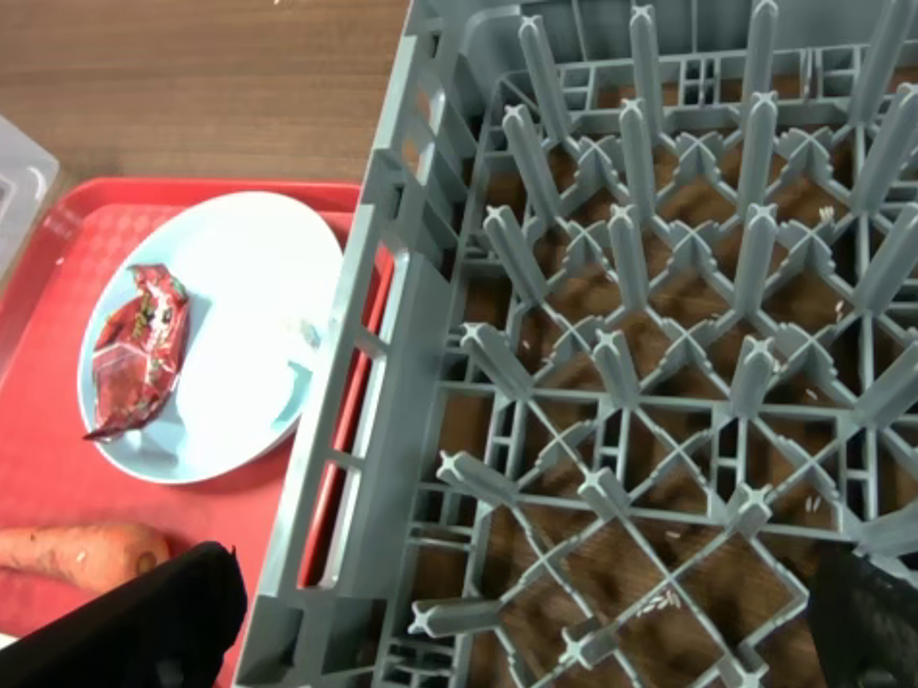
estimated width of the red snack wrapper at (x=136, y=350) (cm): 5.3
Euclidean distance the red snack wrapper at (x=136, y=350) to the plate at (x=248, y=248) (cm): 9.1
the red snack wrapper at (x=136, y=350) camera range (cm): 37.5
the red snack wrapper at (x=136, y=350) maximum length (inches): 4.1
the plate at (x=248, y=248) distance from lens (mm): 402
